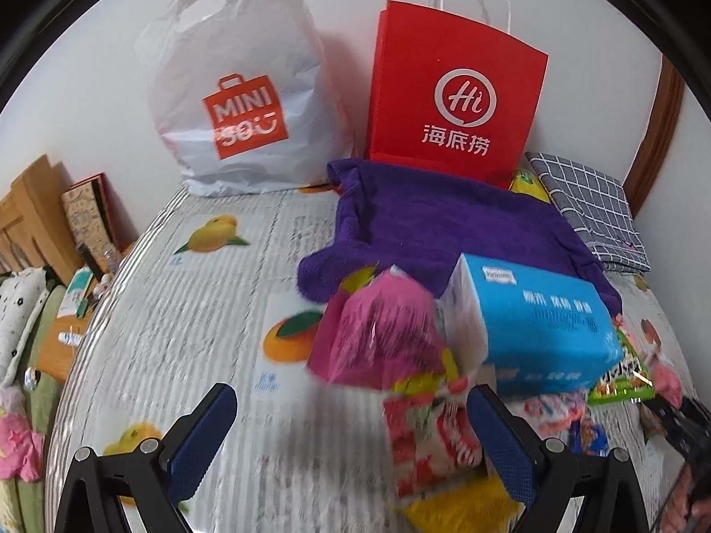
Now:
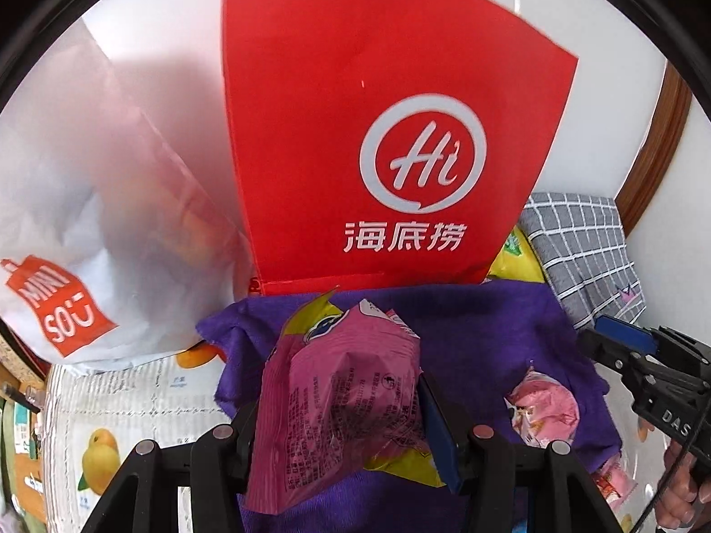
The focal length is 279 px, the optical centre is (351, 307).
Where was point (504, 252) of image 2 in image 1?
[521, 180]
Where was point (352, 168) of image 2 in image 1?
[430, 95]
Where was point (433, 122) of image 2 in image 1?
[468, 81]
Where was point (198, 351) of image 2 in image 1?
[315, 188]
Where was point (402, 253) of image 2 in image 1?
[453, 150]
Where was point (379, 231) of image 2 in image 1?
[441, 133]
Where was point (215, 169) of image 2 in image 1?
[345, 99]
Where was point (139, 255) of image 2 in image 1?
[322, 103]
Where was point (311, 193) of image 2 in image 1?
[411, 103]
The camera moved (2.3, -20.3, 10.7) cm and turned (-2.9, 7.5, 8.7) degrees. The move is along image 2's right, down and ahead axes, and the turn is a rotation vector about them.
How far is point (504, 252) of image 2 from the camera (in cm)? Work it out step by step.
Same point in image 1: (521, 180)
Lens distortion: too large to triangulate
Estimated depth ≈ 27.7 cm
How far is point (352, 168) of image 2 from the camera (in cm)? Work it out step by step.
Same point in image 1: (430, 95)
Lens distortion: too large to triangulate
Estimated depth ≈ 14.7 cm
